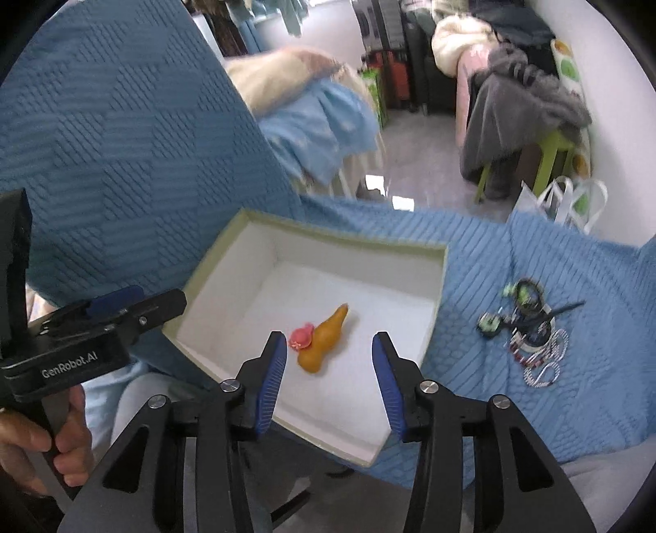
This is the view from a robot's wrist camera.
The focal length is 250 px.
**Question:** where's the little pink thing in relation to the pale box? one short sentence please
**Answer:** the little pink thing is inside the pale box.

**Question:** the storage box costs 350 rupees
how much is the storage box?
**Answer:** 350 rupees

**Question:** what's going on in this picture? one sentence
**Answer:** a hand-held gripper is pointed at an open white box holding a small orange gourd-shaped item and a pink piece, set on a blue textured cover next to a pile of bracelets or jewellery, with a cluttered room behind.

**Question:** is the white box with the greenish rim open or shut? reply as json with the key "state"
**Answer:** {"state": "open"}

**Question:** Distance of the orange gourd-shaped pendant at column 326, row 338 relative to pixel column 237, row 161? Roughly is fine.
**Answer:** 25cm.

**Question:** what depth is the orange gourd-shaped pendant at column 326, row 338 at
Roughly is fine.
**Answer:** 27cm.

